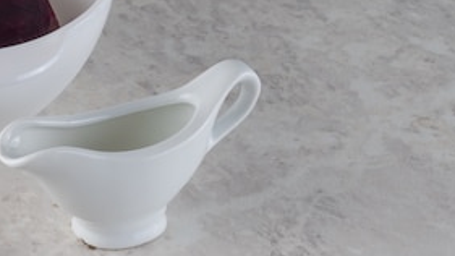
> Please report the distance between the lens and the white gravy boat. Give it in centimeters.
81.9cm.
> Please report the distance between the lens and the spot at pixel (15, 76). Give it in centimeters.
84.6cm.
> Please report the distance between the lens and the gravy boat handle. Give it in centimeters.
85.9cm.
